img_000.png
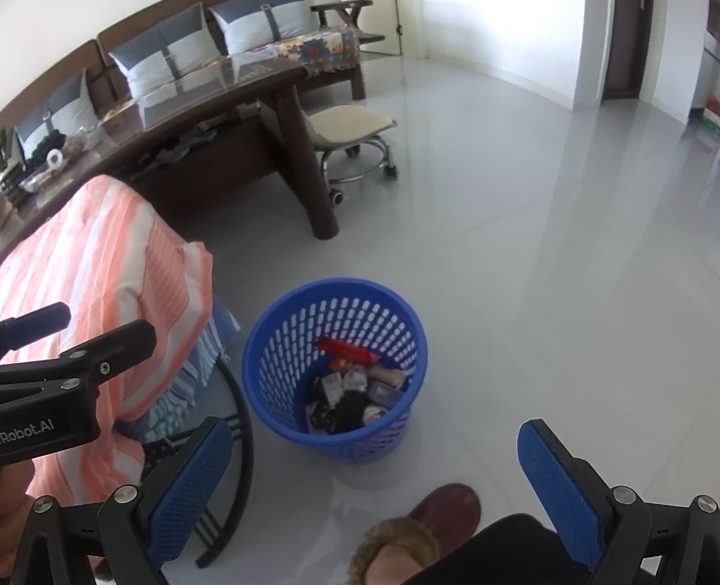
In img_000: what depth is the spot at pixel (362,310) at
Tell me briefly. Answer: It's roughly 54.6 cm from the lens.
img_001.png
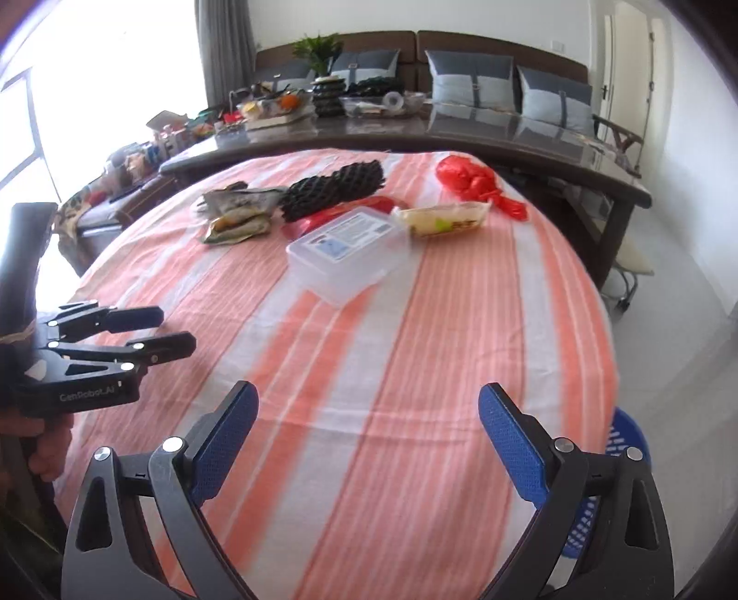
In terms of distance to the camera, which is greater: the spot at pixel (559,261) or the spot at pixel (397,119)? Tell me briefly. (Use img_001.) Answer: The spot at pixel (397,119), by depth.
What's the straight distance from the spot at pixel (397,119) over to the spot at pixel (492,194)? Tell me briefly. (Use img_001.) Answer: I'd say 48.7 cm.
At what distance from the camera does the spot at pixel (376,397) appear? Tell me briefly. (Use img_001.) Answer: The spot at pixel (376,397) sits about 15.5 cm away.
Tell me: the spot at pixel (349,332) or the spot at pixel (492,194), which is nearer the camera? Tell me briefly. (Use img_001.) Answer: The spot at pixel (349,332), it seems.
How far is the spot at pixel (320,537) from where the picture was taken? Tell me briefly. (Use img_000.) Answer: It's about 49.2 cm away.
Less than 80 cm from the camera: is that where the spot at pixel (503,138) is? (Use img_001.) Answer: Yes.
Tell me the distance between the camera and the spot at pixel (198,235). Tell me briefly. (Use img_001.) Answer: I'd estimate 30.2 cm.
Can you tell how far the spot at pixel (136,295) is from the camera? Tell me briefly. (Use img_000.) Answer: About 27.8 cm from the camera.
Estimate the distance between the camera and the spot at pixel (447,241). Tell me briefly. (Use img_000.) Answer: Close to 90.3 cm.
